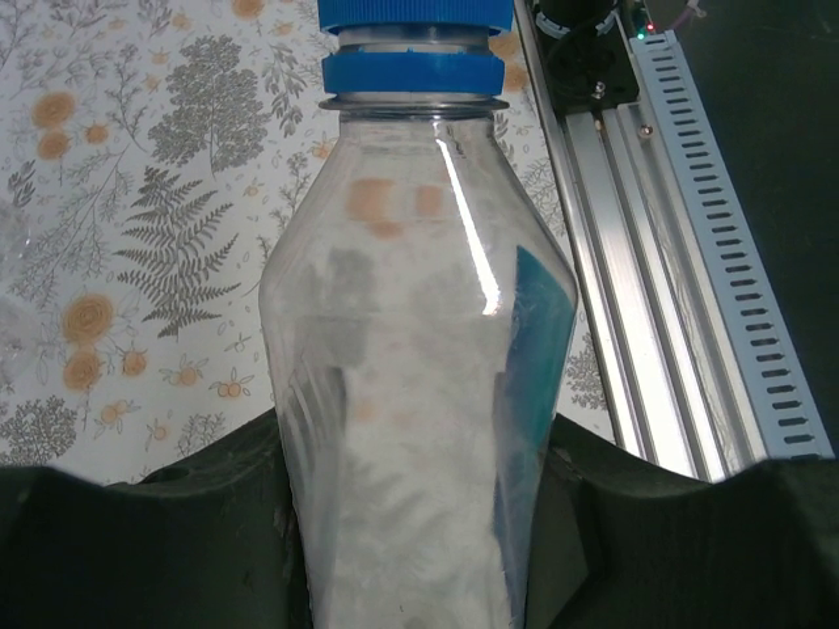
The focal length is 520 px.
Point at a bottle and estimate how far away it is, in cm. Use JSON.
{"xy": [417, 294], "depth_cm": 7.3}
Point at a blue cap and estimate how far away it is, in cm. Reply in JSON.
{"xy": [359, 71], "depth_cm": 7.3}
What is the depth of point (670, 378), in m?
0.348
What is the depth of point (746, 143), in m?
0.404
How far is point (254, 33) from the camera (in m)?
0.476
